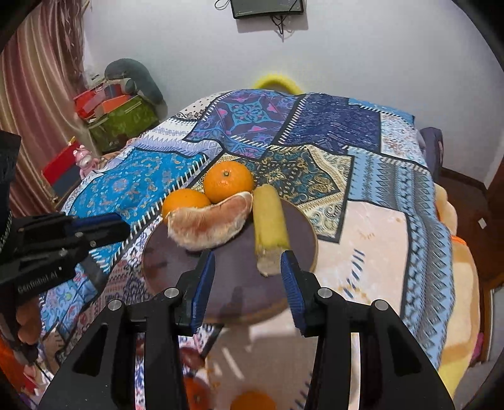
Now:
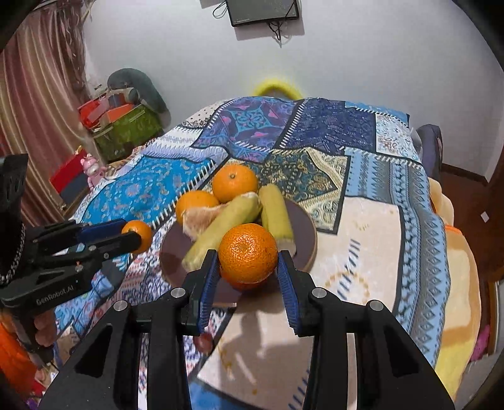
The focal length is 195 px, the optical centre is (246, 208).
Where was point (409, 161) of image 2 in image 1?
[415, 165]
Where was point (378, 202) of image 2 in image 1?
[384, 208]
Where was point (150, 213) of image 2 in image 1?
[136, 211]
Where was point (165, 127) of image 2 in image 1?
[161, 119]
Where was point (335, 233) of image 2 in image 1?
[338, 242]
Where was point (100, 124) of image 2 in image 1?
[96, 115]
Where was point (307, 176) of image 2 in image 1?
[308, 176]
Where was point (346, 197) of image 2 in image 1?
[349, 201]
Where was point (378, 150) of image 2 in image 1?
[383, 151]
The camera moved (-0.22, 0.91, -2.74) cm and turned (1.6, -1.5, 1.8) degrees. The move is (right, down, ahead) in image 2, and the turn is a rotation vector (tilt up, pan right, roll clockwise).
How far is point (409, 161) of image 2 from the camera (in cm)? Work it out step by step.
In image 1: (415, 165)
Lens distortion: too large to triangulate
Estimated depth ≈ 27.6 cm
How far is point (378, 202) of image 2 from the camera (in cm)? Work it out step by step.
In image 1: (384, 208)
Lens distortion: too large to triangulate
Estimated depth ≈ 24.2 cm
